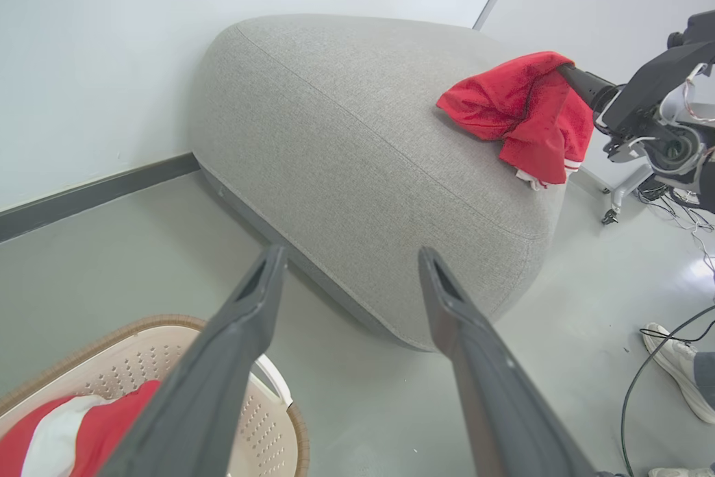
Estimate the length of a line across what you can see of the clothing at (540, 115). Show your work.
Actual span: about 15.4 cm
Edges: (489, 71), (585, 154)
Span in pixels = sqrt((585 - 489)^2 + (154 - 71)^2) = 127 px
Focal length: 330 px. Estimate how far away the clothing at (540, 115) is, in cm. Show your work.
Depth = focal length * actual span / span in pixels = 330 * 15.4 / 127 = 40.0 cm
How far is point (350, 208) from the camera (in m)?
0.422
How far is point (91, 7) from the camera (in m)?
0.357
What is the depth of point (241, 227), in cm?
63.2
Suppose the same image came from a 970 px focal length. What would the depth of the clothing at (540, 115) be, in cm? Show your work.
Depth = focal length * actual span / span in pixels = 970 * 15.4 / 127 = 117.6 cm
